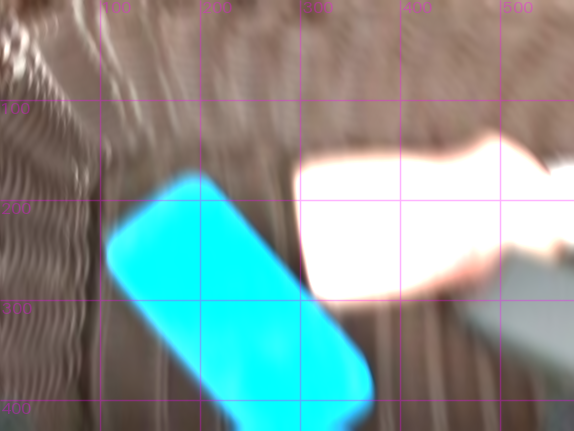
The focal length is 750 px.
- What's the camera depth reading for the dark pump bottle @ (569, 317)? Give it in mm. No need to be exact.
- The dark pump bottle @ (569, 317) appears at a camera distance of 231 mm.
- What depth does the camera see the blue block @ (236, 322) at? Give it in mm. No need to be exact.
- The depth at the blue block @ (236, 322) is 270 mm.
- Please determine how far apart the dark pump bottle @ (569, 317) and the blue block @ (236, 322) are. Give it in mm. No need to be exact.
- In the real scene, the dark pump bottle @ (569, 317) and the blue block @ (236, 322) are separated by 111 mm, point to point.
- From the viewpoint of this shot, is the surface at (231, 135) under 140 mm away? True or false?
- False.
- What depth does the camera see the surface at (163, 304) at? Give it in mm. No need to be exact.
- Measured from the camera, the surface at (163, 304) is 266 mm away.
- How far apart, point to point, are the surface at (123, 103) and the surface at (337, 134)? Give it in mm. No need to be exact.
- A string stretched from the surface at (123, 103) to the surface at (337, 134) would measure 85 mm.
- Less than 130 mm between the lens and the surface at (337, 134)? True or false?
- False.
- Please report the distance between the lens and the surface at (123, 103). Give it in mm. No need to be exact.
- The camera's distance to the surface at (123, 103) comes out to 287 mm.
